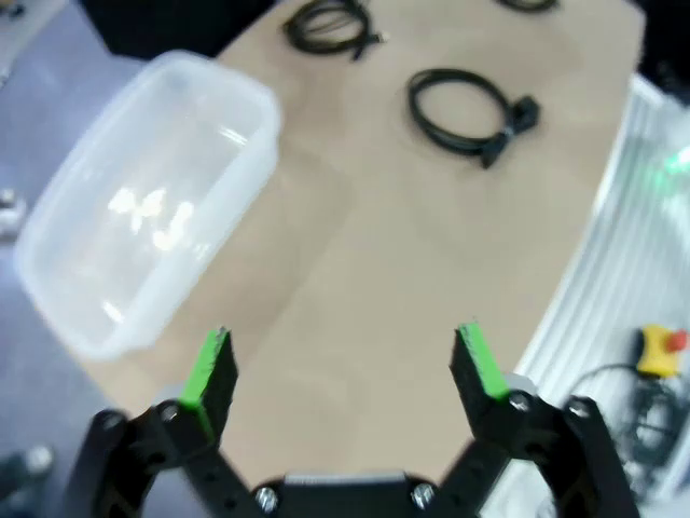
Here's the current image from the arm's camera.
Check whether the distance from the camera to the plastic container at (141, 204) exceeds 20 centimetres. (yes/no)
Yes

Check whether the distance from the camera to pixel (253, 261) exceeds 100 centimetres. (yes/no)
No

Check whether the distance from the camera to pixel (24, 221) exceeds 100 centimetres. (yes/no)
Yes

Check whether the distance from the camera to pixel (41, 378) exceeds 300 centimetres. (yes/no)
No

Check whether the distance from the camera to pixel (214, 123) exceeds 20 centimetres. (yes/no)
Yes

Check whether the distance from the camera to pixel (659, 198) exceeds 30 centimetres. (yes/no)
Yes

